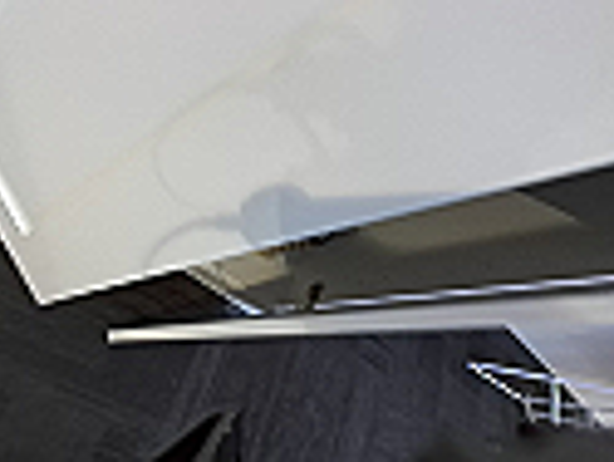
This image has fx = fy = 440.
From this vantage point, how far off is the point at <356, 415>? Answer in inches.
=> 49.2
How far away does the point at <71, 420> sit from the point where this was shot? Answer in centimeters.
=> 72.7
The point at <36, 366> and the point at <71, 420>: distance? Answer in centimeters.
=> 11.1
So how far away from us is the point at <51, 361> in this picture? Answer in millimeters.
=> 723
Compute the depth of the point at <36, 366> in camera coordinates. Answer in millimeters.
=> 706
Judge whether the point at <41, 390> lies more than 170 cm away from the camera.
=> no
